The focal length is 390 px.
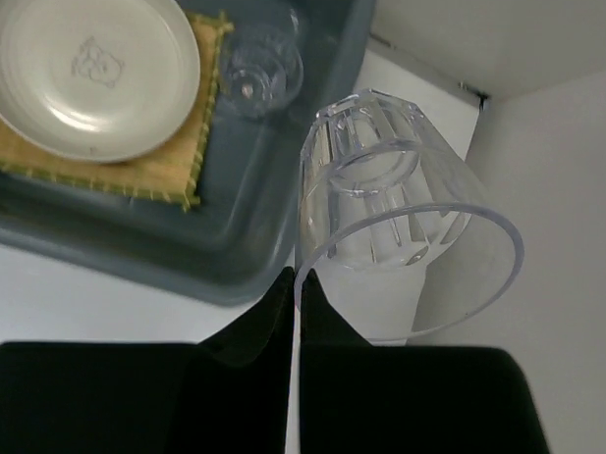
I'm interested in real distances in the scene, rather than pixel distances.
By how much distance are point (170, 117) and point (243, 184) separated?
10.9cm

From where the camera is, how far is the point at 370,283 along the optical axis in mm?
178

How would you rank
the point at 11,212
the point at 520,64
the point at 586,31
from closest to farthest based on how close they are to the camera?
the point at 11,212 < the point at 586,31 < the point at 520,64

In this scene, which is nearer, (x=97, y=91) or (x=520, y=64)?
(x=97, y=91)

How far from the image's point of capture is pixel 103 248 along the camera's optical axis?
1.030ft

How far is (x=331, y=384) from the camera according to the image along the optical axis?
1.25 inches

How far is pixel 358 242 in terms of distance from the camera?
17.7 centimetres

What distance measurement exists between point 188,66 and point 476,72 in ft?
1.242

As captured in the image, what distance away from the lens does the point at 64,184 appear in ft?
1.334

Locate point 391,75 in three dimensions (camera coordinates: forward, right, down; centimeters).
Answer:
(52.5, 12.2, -20.9)

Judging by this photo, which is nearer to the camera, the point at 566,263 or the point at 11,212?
the point at 11,212

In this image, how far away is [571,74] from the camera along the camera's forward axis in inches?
17.56

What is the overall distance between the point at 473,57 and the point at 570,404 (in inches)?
16.23

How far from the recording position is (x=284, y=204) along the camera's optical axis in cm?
35.2

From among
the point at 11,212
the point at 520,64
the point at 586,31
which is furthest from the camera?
the point at 520,64

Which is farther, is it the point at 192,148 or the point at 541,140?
the point at 541,140

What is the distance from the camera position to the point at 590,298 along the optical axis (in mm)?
359

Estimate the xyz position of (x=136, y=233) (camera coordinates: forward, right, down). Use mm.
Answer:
(416, -178, 7)

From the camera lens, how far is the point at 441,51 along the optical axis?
1.651ft

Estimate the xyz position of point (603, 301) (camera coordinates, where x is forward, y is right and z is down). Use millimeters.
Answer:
(348, 281, 70)

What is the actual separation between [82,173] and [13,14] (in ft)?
0.510

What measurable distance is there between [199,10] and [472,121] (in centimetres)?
40.5

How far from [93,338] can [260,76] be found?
14.08 inches
